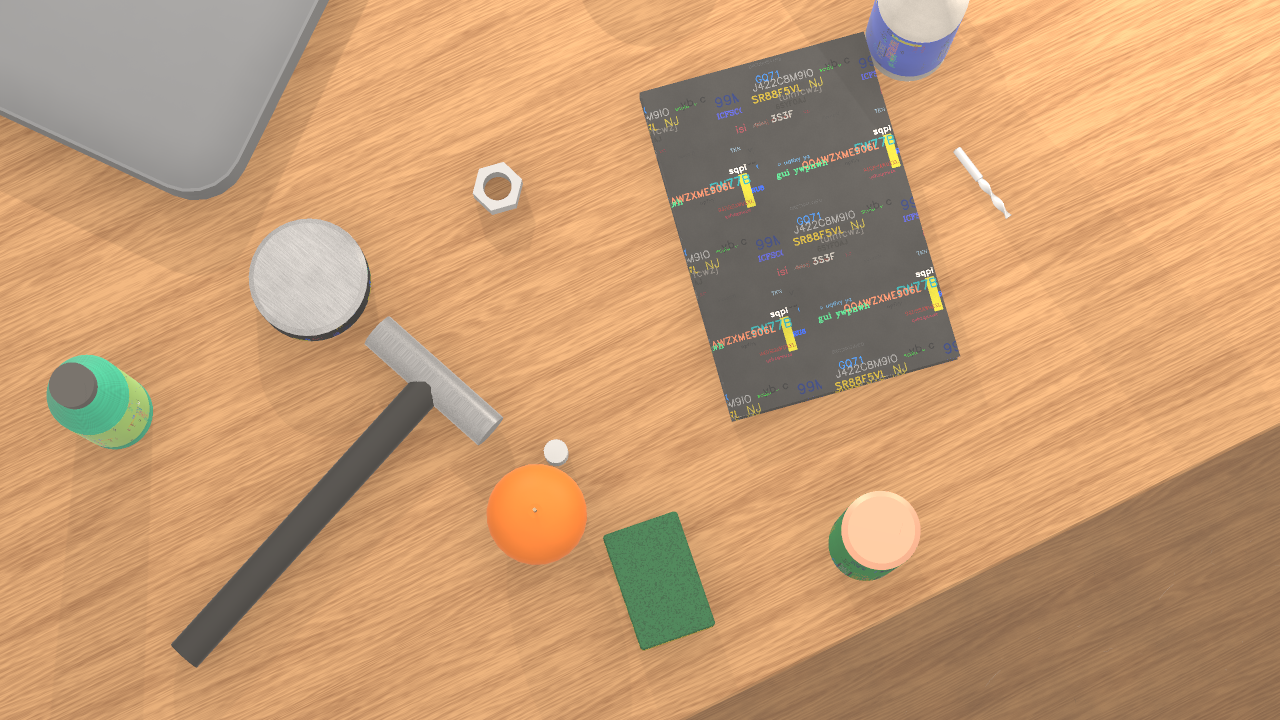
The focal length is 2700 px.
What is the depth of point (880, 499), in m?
1.81
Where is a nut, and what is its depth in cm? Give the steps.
Pixel: (494, 173)
Edges: (473, 195), (521, 181)
Apparent span = sqrt((521 - 473)**2 + (195 - 181)**2) = 50 px
Physical span ~ 3.6 cm
Distance from the camera = focal length * physical span / apparent span = 2700 * 3.6 / 50 = 194.4 cm
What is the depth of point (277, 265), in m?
1.93
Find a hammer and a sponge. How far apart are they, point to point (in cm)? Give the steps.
Hammer: at (344, 479), depth ~ 191.7 cm
Sponge: at (659, 581), depth ~ 190.6 cm
Offset in the image plane ~ 23.4 cm
Depth offset = 191.7 - 190.6 = 1.1 cm
Distance = sqrt(offset in the image plane**2 + depth offset**2) = sqrt(23.4**2 + 1.1**2) = 23.4 cm
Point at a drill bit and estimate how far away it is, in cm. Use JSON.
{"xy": [980, 180], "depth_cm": 196.8}
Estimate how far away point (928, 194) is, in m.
1.97
